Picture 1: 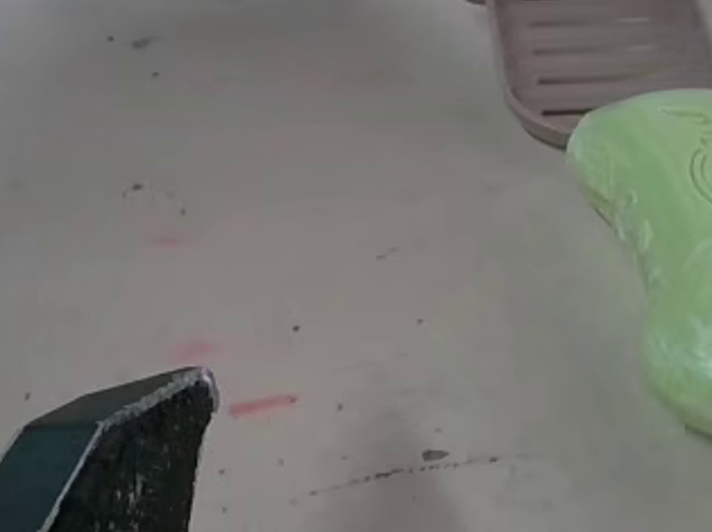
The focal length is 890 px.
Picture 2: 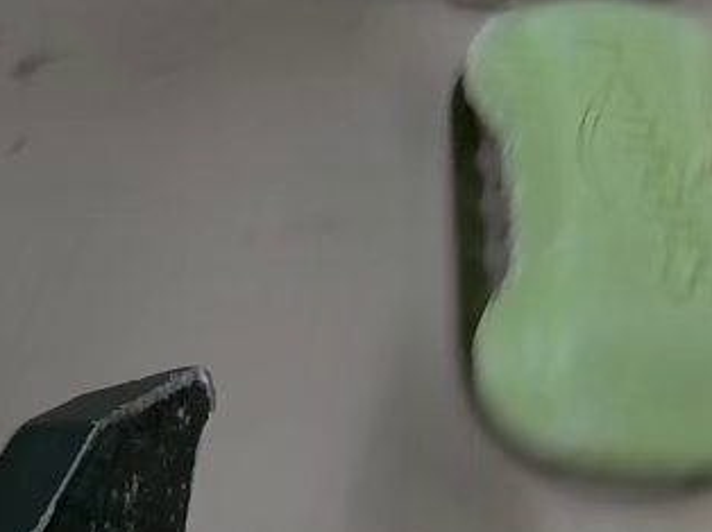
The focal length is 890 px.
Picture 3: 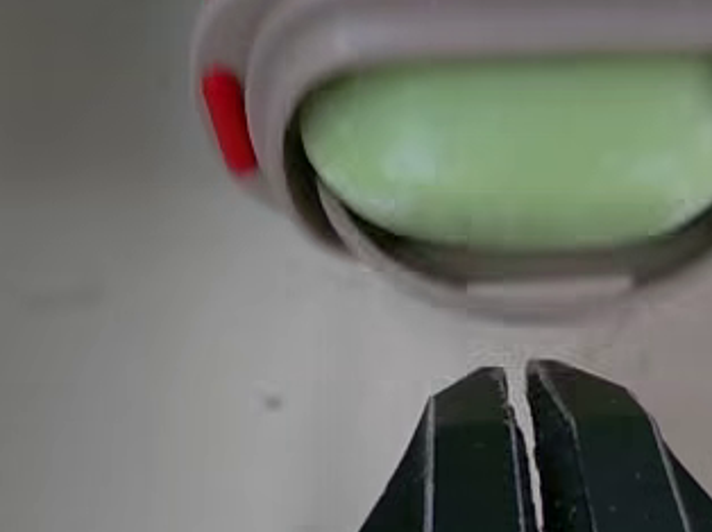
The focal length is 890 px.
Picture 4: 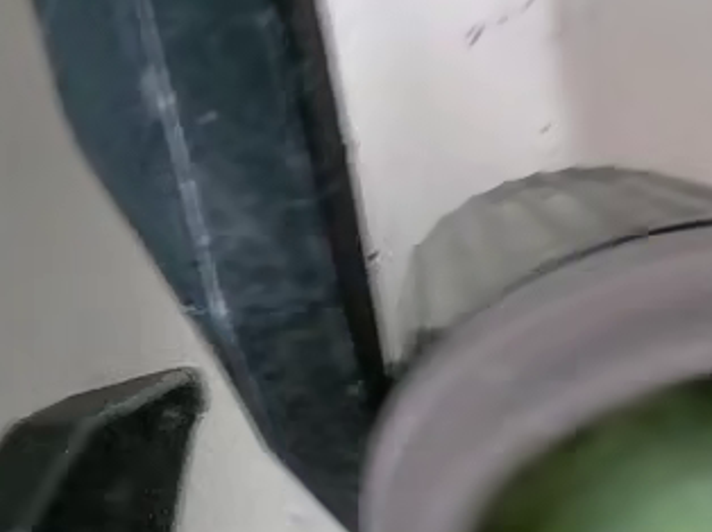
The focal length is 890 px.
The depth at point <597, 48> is 13.5 cm.
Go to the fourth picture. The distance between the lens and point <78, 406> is 7.9 cm.
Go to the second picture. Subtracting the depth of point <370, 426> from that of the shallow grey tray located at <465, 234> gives 2.6 cm.
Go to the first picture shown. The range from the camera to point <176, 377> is 10.0 cm.
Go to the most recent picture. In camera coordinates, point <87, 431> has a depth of 7.3 cm.
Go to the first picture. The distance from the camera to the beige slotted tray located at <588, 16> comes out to 23.3 cm.
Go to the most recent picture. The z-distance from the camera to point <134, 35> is 5.4 cm.
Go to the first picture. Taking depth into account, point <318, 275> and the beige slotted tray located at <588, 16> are 10.7 cm apart.
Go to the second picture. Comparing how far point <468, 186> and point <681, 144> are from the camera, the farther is point <468, 186>.
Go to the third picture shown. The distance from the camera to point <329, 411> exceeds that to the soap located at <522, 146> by 5.4 cm.
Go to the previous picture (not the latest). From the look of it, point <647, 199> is 7.8 cm from the camera.
